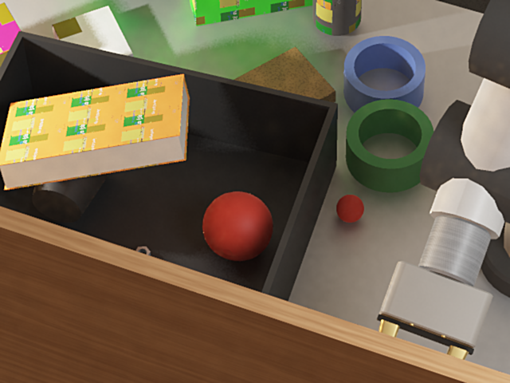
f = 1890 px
- Depth estimate for the book at pixel (96,132), please. Tell me briefly.
- Somewhere near 7.0 feet.
- The spot at (229,345) closer than 2 feet to the lens?
- no
- Between the spot at (182,92) and the spot at (225,152), what's the distance? Tell me briefly.
- They're about 0.5 feet apart.
- How far is the ball at pixel (350,208) from me, looking through this camera? Tell me briefly.
- Its depth is about 7.3 feet.
- Next, the distance between the spot at (380,299) and the book at pixel (96,132). Tell me briefly.
- They're about 1.2 feet apart.
- Measure the straight-line distance from the spot at (355,362) to the ball at pixel (350,208). Tell me briefly.
- About 2.0 feet.
